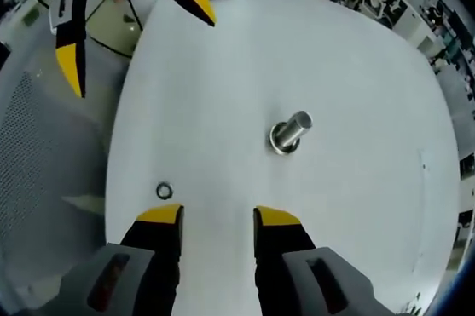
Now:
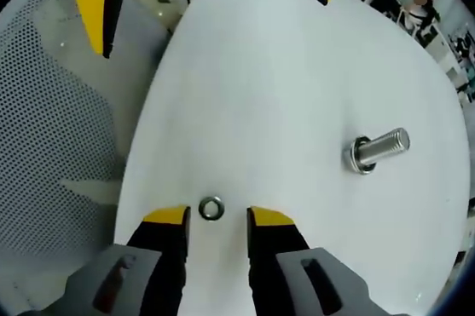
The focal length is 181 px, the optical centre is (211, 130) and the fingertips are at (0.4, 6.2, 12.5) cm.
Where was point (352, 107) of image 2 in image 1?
[277, 98]
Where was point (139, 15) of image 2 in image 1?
[100, 57]
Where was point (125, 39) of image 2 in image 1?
[93, 75]
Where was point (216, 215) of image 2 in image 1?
[166, 196]
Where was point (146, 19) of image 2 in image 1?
[106, 58]
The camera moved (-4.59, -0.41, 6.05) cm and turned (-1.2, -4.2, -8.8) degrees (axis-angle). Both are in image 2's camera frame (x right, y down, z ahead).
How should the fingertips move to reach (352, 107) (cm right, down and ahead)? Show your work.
Match in image 1: (277, 98)
Lens distortion: too large to triangulate
Depth ≈ 15.0 cm
Right of the camera ≈ 15.1 cm
Down from the camera ≈ -2.4 cm
From the fingertips = (right, down, depth) − fingertips = (15.1, -2.4, 15.0) − (0.4, 6.2, 12.5) = (14.7, -8.6, 2.5) cm
Between the fingers? no
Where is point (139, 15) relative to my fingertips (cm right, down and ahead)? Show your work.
Match in image 1: (100, 57)
Lens distortion: too large to triangulate
Depth ≈ 15.4 cm
Right of the camera ≈ -7.7 cm
Down from the camera ≈ -12.2 cm
From the fingertips = (right, down, depth) − fingertips = (-7.7, -12.2, 15.4) − (0.4, 6.2, 12.5) = (-8.1, -18.4, 2.9) cm
Between the fingers? no
